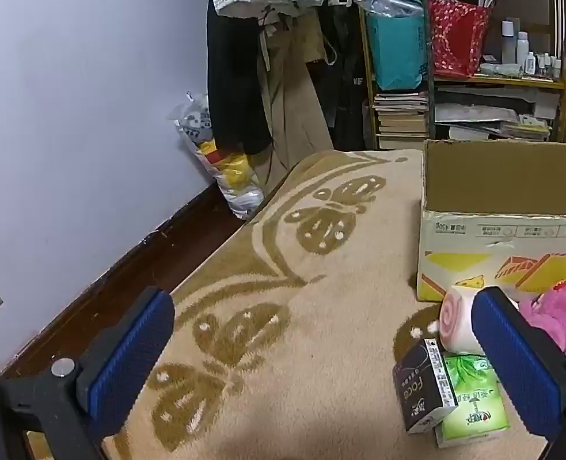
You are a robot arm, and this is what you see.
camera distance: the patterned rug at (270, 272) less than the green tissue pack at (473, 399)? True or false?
False.
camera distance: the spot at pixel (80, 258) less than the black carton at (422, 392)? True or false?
False.
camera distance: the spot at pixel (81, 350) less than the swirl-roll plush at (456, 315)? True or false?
False.
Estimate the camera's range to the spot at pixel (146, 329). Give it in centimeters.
Roughly 9.0 cm from the viewpoint.
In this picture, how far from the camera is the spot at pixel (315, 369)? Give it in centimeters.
The spot at pixel (315, 369) sits about 30.7 cm away.
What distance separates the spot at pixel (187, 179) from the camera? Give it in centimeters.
It's about 131.0 cm away.
